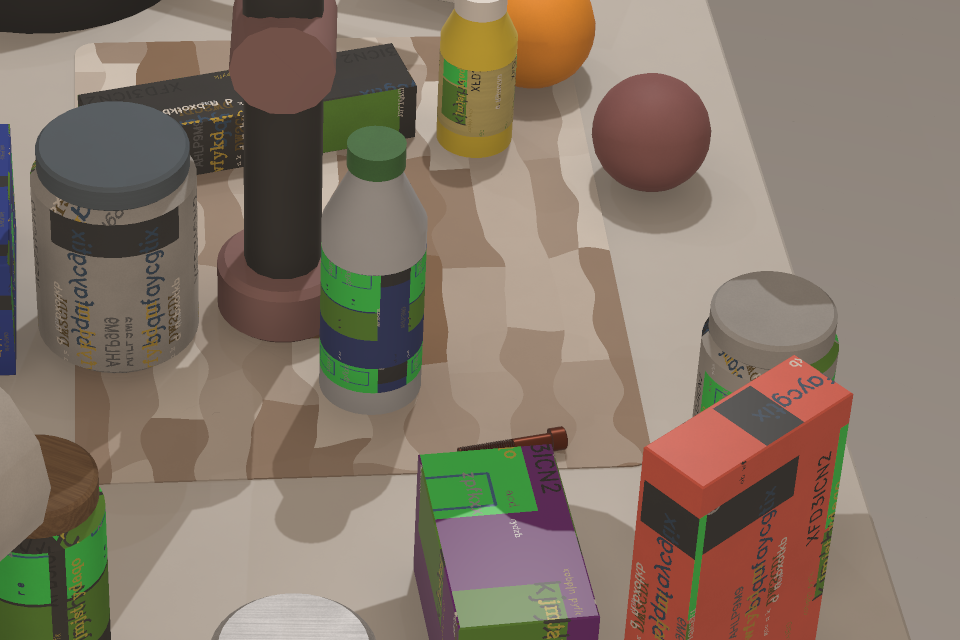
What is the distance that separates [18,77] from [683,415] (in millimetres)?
479

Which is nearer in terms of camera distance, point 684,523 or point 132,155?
point 684,523

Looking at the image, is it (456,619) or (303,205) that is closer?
(456,619)

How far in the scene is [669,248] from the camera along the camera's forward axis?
70.55 inches

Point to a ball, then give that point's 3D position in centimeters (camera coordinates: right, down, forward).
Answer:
(651, 132), at (9.6, -10.5, 178.5)

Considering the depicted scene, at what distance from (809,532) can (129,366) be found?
1.329 feet

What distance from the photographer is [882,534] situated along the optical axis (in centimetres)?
286.6

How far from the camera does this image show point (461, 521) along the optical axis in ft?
4.908

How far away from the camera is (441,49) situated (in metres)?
1.821

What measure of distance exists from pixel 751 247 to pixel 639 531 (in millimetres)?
408

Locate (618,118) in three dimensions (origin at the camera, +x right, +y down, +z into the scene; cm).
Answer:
(7.8, -11.4, 179.3)

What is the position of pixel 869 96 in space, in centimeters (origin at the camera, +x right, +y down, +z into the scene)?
(41.7, -23.9, 340.1)

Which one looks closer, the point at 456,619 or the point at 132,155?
the point at 456,619

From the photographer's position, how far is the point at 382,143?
1.591 meters

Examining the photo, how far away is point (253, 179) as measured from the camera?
166.4cm

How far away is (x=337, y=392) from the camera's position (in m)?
1.666

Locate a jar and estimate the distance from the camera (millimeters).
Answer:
(115, 237), 1621 millimeters

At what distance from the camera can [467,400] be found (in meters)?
1.681

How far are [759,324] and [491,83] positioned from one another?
0.361 meters
